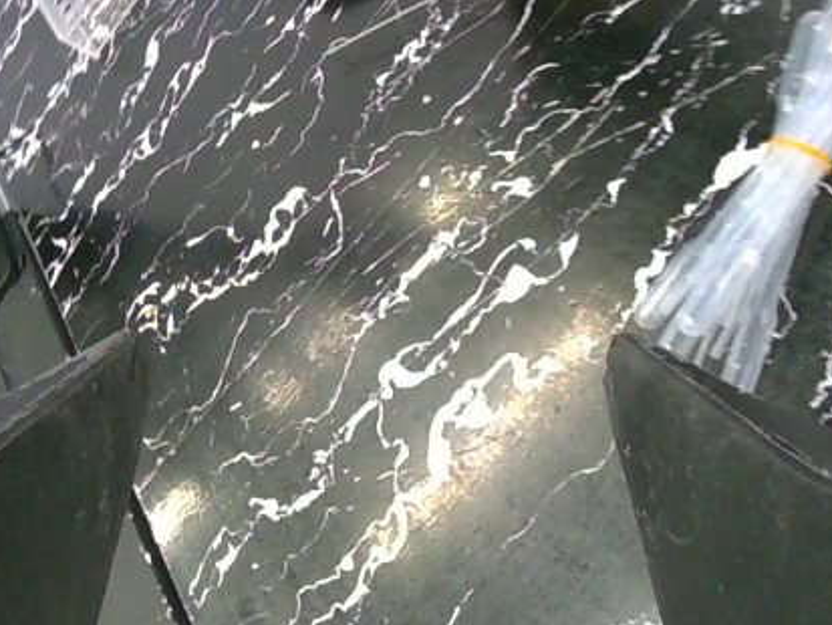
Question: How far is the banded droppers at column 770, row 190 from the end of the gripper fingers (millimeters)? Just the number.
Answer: 205

